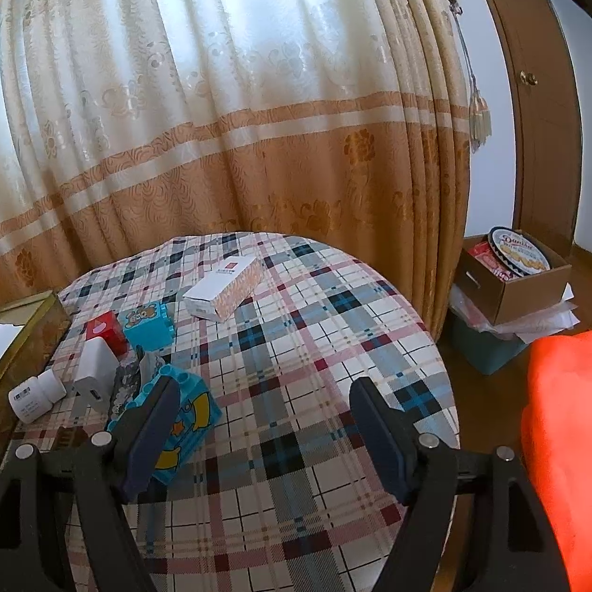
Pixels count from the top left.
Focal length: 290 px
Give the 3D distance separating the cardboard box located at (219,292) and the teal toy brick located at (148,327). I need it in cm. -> 7.0
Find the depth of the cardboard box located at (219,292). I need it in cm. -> 25.7
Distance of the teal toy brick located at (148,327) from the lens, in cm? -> 23.9
